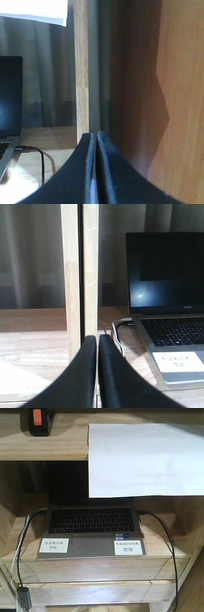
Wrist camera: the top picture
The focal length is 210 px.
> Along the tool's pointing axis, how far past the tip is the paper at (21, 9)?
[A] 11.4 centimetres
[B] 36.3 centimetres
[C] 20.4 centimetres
A
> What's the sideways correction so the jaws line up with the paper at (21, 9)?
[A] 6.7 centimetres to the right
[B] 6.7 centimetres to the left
B
